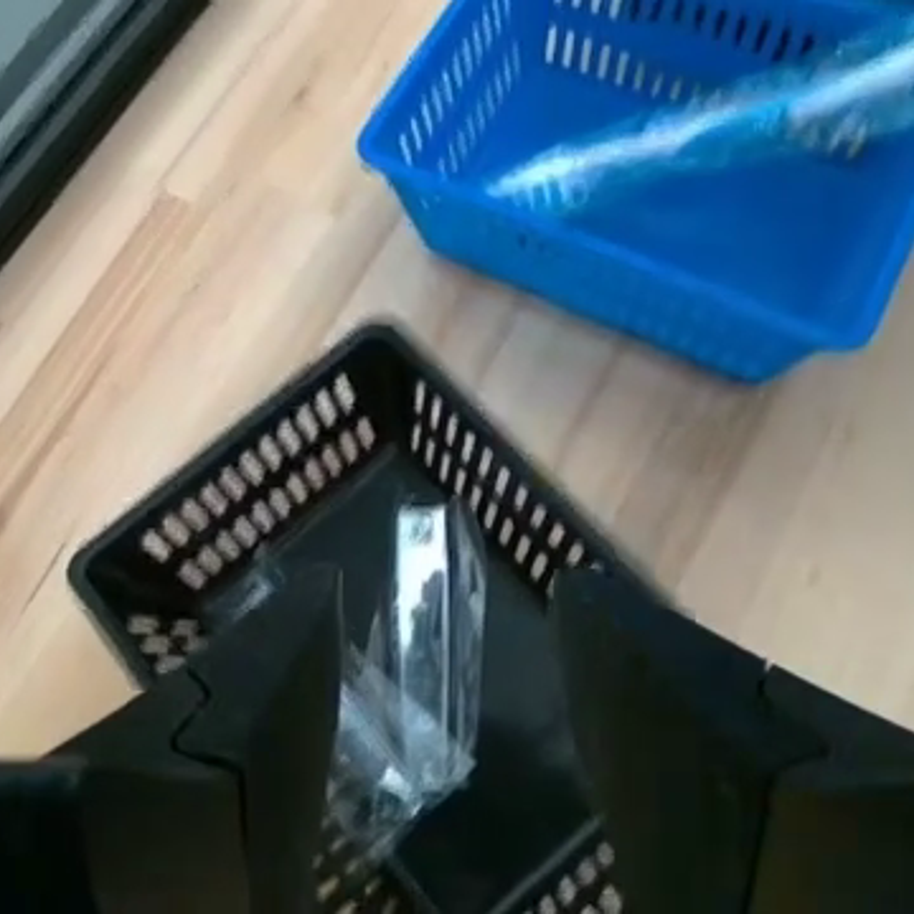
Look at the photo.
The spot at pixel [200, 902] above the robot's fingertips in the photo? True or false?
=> False
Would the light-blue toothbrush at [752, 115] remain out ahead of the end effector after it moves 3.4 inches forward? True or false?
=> True
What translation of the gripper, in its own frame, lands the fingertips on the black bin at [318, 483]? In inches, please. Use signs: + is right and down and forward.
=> -1.1, +1.5, +5.7
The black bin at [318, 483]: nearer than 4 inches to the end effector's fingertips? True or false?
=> False
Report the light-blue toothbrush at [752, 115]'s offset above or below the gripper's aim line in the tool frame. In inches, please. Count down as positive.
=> -2.8
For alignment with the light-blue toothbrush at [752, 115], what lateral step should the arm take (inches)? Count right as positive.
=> +4.0
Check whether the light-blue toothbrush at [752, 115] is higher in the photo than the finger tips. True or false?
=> True
